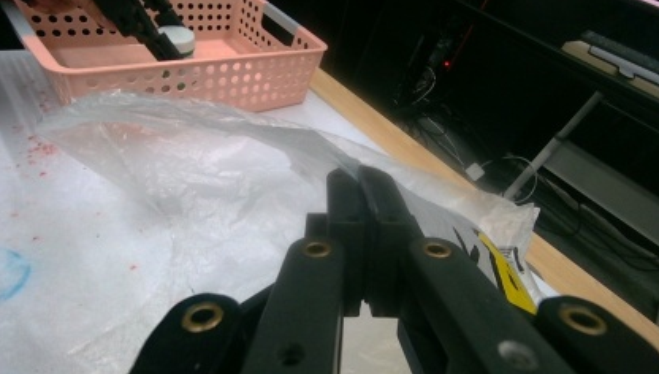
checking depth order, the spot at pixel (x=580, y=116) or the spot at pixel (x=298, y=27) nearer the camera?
the spot at pixel (x=298, y=27)
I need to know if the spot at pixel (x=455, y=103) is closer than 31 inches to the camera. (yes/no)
no
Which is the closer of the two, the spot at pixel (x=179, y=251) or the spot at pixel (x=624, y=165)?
the spot at pixel (x=179, y=251)
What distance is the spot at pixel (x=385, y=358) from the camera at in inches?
9.8 inches
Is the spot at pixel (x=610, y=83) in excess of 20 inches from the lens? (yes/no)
yes
